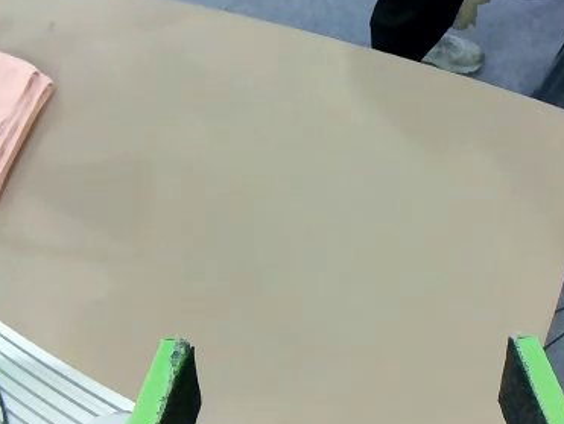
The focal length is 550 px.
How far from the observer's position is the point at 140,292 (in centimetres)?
75.1

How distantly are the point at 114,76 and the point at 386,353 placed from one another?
60.6 centimetres

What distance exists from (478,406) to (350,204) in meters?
0.313

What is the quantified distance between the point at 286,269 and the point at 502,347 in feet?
0.976

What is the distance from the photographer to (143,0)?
902mm

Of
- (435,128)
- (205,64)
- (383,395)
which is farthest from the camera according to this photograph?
(205,64)

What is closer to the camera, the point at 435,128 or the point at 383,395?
the point at 383,395

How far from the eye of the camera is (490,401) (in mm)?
623

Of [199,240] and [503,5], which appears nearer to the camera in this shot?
[199,240]

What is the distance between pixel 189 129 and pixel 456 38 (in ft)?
4.014

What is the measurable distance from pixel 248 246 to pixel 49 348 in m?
0.341

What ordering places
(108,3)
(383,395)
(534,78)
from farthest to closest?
(534,78) > (108,3) > (383,395)

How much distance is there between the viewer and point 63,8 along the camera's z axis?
0.941m

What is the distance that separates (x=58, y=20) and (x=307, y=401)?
2.609 ft

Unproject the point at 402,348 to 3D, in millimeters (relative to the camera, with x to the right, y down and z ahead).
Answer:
(149, 172, 664)

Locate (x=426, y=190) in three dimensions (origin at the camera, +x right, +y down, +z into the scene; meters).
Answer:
(0.192, -0.028, 0.715)

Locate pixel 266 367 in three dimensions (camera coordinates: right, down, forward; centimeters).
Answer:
(-2.1, 19.9, 69.0)

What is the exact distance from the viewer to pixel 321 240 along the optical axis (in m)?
0.723

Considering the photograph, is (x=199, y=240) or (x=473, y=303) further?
(x=199, y=240)

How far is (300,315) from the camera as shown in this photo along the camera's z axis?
2.300 ft

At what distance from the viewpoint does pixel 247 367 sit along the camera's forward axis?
0.695 metres

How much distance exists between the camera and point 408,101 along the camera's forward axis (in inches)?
29.76

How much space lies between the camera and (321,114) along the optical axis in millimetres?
774
